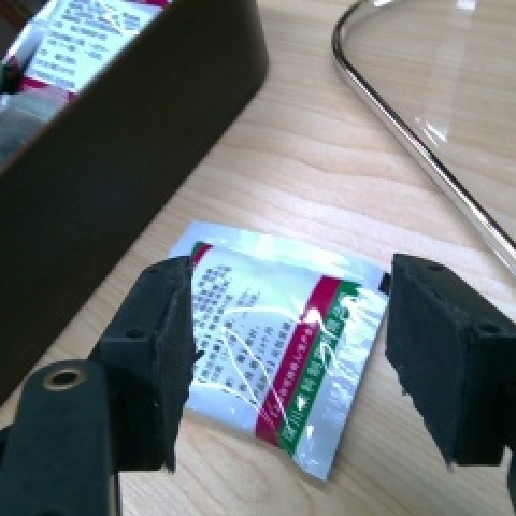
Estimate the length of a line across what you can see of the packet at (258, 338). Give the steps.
Real size: about 6.7 cm
Opposite edges: (228, 426), (292, 241)
Size in pixels = sqrt((292 - 228)^2 + (426 - 241)^2) = 196 px
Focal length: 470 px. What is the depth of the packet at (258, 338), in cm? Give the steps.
Distance from the camera = focal length * real size / size in pixels = 470 * 6.7 / 196 = 16.1 cm
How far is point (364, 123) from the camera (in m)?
0.20
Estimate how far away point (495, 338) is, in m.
0.07
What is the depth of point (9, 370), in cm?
16.1
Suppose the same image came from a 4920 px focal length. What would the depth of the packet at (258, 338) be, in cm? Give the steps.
Distance from the camera = focal length * real size / size in pixels = 4920 * 6.7 / 196 = 168.2 cm
